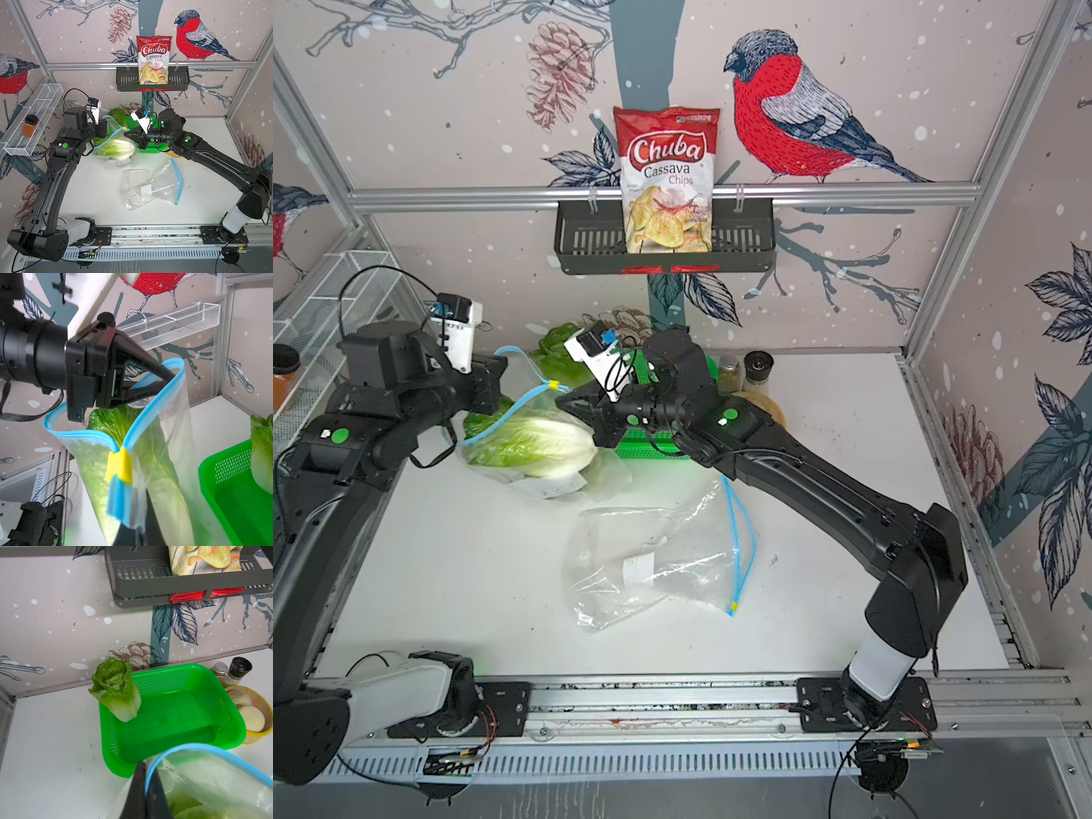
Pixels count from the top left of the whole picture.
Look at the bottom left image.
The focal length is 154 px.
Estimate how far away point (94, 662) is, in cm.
58.7
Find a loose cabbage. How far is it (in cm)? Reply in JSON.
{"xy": [117, 692], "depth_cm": 38.0}
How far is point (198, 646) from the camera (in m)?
0.697
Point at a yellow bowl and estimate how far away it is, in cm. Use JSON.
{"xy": [267, 711], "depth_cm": 47.8}
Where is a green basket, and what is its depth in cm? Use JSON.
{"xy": [174, 716], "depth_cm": 51.7}
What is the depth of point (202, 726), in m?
0.500
